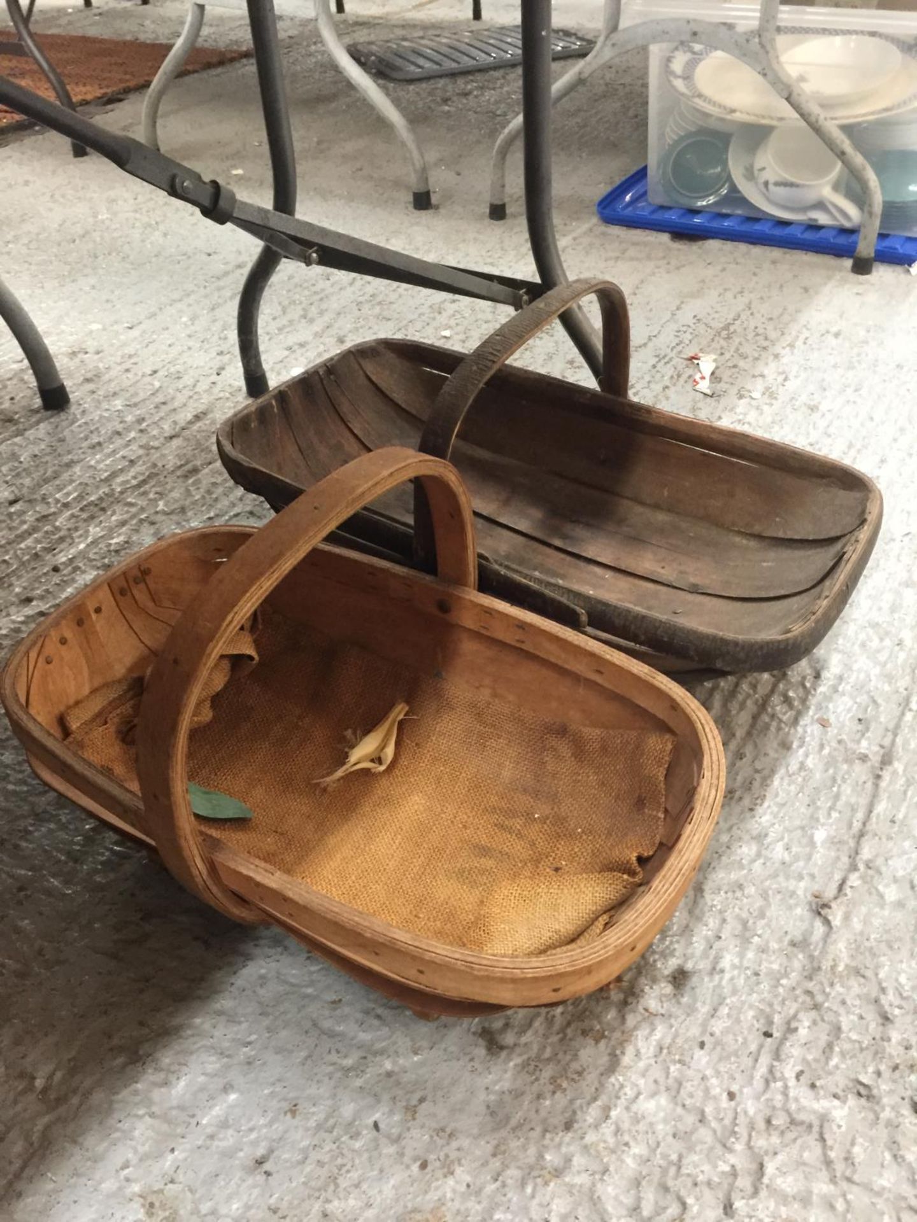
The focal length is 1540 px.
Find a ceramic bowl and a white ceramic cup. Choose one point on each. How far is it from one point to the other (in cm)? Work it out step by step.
Ceramic bowl: at (697, 168), depth ≈ 167.1 cm
White ceramic cup: at (802, 174), depth ≈ 162.0 cm
Gap across the image ≈ 10.5 cm
Depth gap = 167.1 - 162.0 = 5.1 cm
Distance = sqrt(gap across the image^2 + depth gap^2) = sqrt(10.5^2 + 5.1^2) = 11.7 cm
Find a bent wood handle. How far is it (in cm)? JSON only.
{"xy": [236, 605], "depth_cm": 75.5}
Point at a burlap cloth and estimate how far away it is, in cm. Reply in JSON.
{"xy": [439, 802], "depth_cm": 93.4}
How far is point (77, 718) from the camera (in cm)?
93.2
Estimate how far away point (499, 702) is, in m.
0.962
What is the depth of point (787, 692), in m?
1.033
